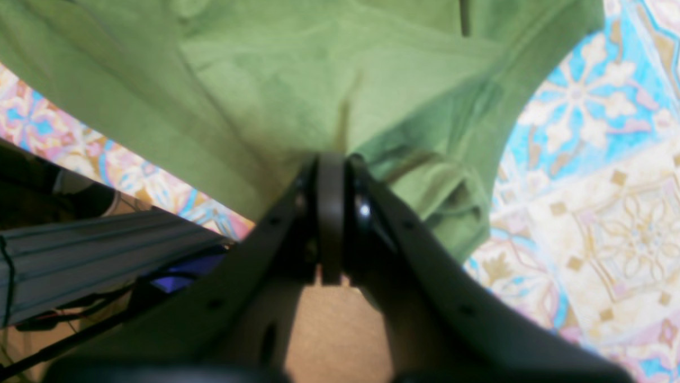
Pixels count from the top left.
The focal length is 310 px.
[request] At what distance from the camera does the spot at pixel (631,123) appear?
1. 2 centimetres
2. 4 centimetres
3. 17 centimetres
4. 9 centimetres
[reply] 3
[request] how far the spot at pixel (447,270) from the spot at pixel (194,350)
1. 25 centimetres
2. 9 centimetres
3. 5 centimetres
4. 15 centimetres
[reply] 3
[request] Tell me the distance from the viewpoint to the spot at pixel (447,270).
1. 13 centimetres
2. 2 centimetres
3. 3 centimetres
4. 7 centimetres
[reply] 4
